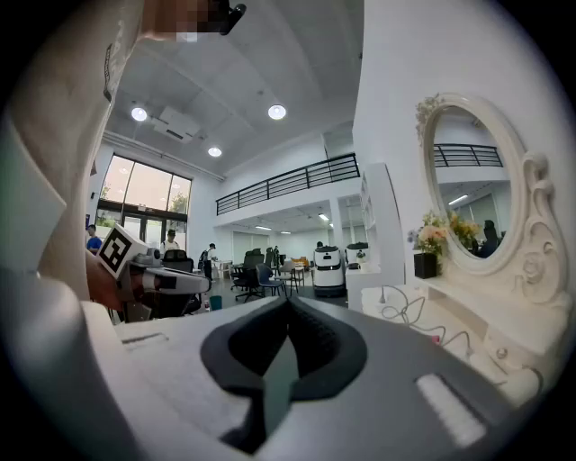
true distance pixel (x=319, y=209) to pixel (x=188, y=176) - 600 cm.
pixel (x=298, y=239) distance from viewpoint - 545 cm.
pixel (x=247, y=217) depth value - 525 cm.
